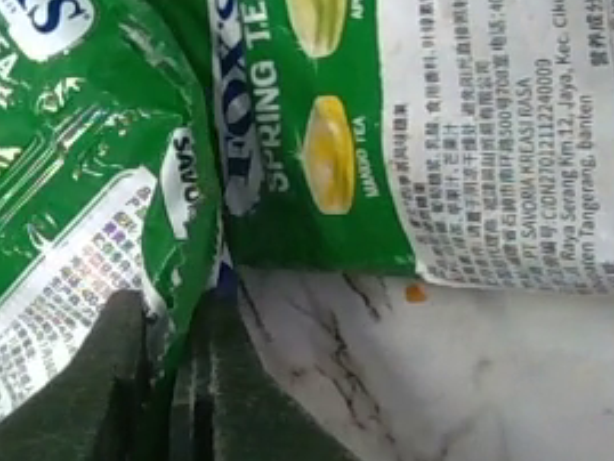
(1) Estimate the camera's range to the surface at [507, 336].
Solution: 144 mm.
(2) In this picture, how far from the camera is the surface at [448, 270]?
Solution: 129 mm.
(3) Can you tell me whether the surface at [544, 224] or the surface at [286, 348] is closer to the camera?
Solution: The surface at [544, 224].
